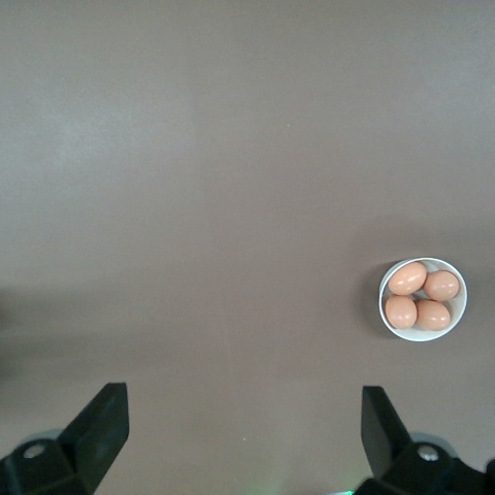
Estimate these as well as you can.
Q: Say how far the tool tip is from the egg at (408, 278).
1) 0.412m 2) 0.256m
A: 1
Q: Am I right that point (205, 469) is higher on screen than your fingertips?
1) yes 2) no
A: 2
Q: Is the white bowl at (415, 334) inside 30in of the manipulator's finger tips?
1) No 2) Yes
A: 2
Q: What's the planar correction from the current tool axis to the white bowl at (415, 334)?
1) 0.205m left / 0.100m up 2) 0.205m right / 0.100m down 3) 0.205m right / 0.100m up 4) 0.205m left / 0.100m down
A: 2
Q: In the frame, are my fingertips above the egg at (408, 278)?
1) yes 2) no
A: 2
